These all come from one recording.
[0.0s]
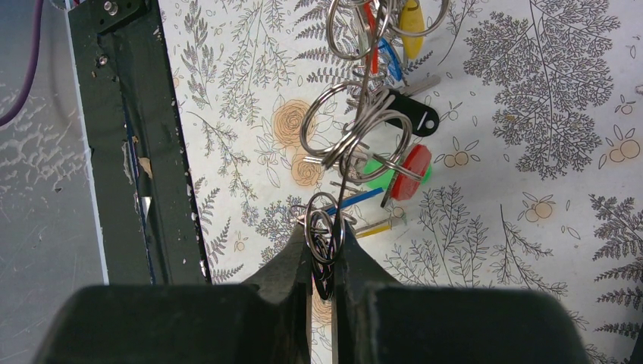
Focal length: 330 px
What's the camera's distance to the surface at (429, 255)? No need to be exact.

Around 0.24m

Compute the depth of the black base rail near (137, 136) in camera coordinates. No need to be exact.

Around 0.33m

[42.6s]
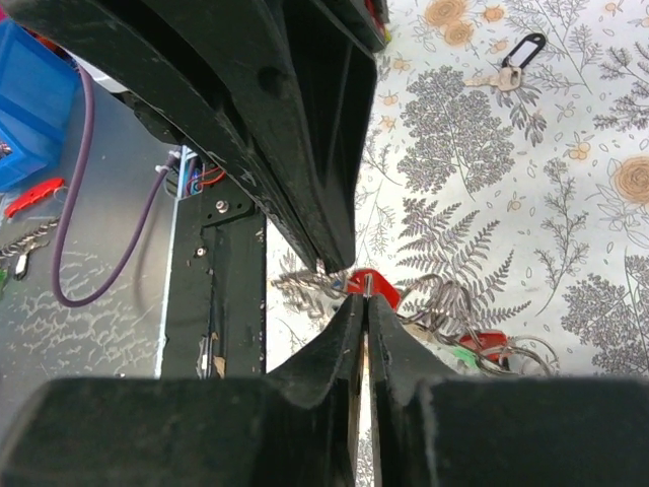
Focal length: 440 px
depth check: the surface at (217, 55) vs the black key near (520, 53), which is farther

The black key near (520, 53)

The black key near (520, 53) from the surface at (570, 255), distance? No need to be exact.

Around 0.21m

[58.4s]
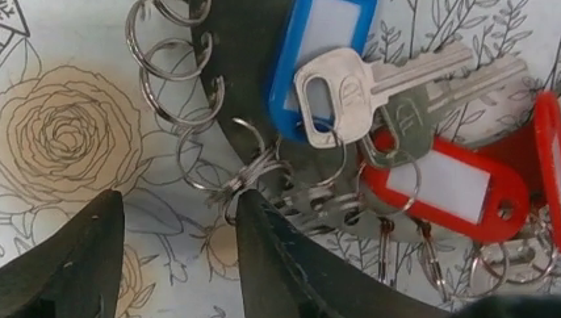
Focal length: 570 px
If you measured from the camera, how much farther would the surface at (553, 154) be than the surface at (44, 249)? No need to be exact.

Around 0.06m

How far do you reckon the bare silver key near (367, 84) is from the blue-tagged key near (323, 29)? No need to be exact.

Around 0.02m

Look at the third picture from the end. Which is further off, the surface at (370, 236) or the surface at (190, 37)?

The surface at (190, 37)

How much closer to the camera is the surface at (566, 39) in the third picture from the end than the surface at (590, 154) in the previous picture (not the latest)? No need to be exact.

0.12m

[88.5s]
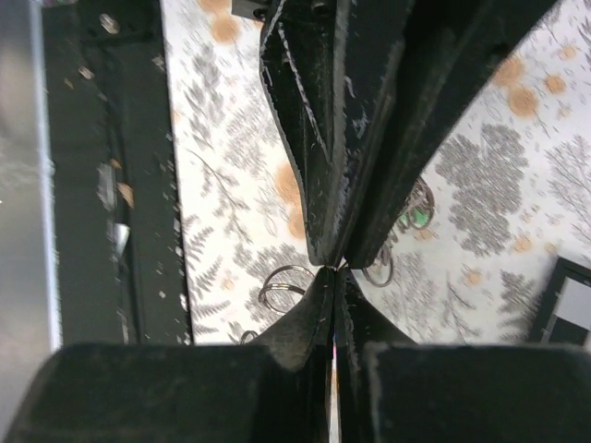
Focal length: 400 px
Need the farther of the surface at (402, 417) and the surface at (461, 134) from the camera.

The surface at (461, 134)

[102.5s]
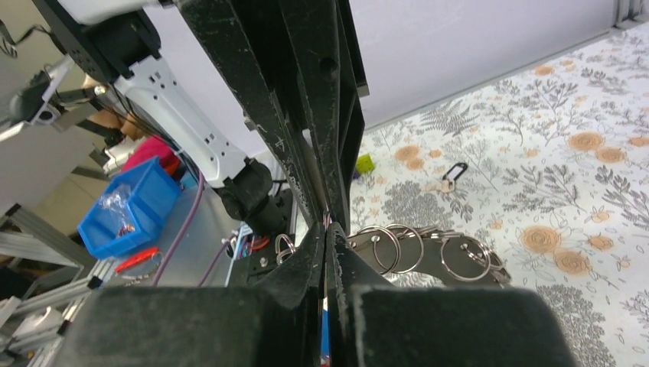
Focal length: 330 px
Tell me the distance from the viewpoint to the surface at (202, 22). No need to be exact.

Around 0.13m

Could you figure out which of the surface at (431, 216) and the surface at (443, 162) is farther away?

The surface at (443, 162)

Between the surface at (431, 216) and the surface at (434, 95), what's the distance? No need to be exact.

Around 0.42m

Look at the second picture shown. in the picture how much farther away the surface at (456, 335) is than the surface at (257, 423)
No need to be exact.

Around 0.30m

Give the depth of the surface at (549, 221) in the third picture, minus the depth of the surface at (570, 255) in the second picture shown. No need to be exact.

-0.14m

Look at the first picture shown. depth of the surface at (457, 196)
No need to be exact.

Around 0.23m

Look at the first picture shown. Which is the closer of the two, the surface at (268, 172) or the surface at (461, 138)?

The surface at (461, 138)

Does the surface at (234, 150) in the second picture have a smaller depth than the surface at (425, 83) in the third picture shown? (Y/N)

Y

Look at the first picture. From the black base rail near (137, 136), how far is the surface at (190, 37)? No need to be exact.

Around 0.11m

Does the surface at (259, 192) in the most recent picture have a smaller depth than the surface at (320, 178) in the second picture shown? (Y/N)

N

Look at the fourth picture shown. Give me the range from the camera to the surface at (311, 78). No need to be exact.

Around 0.13m

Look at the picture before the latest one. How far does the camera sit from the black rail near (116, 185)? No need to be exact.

Around 0.41m

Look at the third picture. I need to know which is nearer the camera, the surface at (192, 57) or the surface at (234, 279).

The surface at (192, 57)

